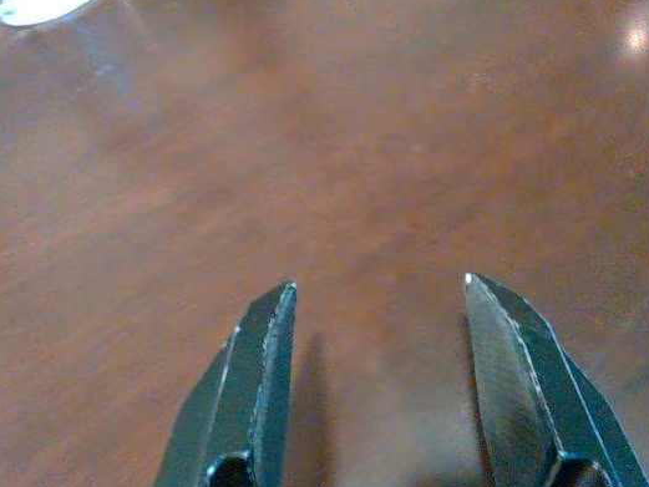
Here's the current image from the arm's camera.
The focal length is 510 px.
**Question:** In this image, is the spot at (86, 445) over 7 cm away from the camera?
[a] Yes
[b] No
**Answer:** a

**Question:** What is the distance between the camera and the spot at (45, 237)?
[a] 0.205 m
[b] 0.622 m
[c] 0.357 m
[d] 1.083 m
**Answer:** a

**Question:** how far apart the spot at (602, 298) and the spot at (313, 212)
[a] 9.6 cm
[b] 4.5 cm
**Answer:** a

